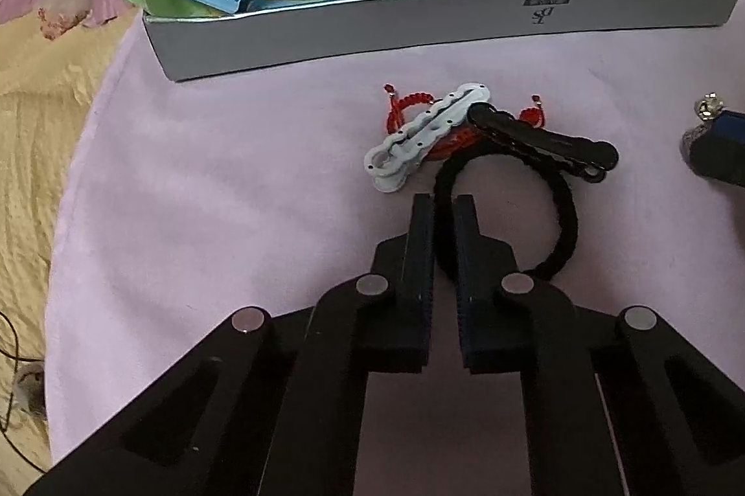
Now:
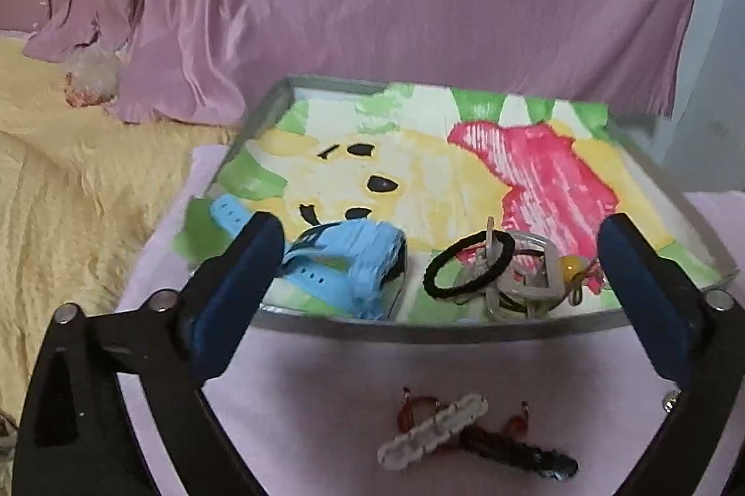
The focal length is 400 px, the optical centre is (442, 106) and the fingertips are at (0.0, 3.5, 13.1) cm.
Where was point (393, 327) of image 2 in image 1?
[373, 2]
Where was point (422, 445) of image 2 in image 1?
[417, 143]
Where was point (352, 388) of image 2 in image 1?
[329, 102]
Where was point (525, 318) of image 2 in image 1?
out of view
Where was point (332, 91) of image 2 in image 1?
out of view
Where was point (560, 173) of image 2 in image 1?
out of view
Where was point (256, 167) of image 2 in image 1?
out of view
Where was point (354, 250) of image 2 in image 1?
out of view
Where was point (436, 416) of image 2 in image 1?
[431, 109]
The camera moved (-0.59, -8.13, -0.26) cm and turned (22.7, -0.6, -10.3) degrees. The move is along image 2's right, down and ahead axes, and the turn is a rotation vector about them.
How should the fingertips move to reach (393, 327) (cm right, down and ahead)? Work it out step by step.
Match in image 1: (373, 2)
Lens distortion: too large to triangulate
Depth by eye ~ 16.0 cm
Right of the camera ~ -2.2 cm
Down from the camera ~ 10.0 cm
Offset = (right, down, depth) - fingertips = (-2.2, 10.0, 16.0) - (0.0, 3.5, 13.1) = (-2.2, 6.5, 2.9) cm
Would the fingertips close on that exact spot? no
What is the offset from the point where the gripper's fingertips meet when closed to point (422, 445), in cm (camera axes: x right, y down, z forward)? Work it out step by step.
Match in image 1: (417, 143)
Lens distortion: too large to triangulate
Depth by eye ~ 12.5 cm
Right of the camera ~ -0.8 cm
Down from the camera ~ 14.6 cm
Offset = (right, down, depth) - fingertips = (-0.8, 14.6, 12.5) - (0.0, 3.5, 13.1) = (-0.8, 11.1, -0.6) cm
Would the fingertips close on that exact spot? no
